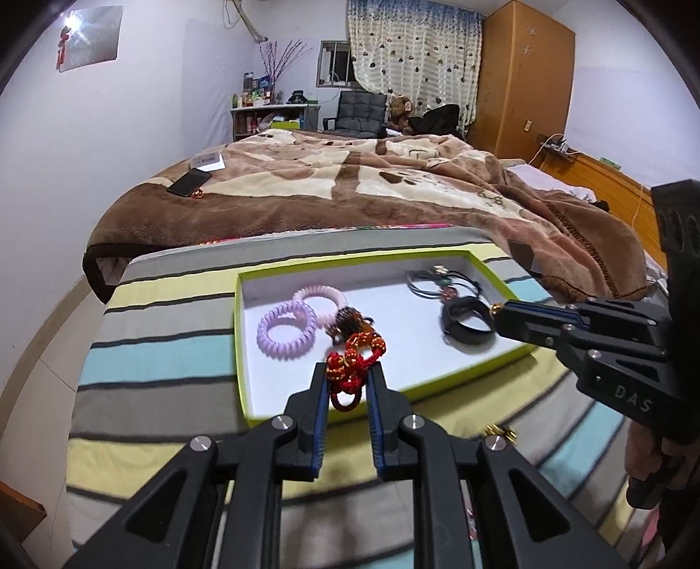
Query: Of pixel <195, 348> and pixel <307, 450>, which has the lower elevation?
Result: Pixel <195, 348> is lower.
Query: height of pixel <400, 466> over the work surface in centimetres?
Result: It's 10.5 centimetres up.
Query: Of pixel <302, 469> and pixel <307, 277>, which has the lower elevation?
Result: It's pixel <307, 277>.
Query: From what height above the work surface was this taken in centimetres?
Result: It's 18.4 centimetres up.
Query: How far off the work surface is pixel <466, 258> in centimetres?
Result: It's 2.2 centimetres up.
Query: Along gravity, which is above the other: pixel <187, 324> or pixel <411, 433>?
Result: Pixel <411, 433> is higher.
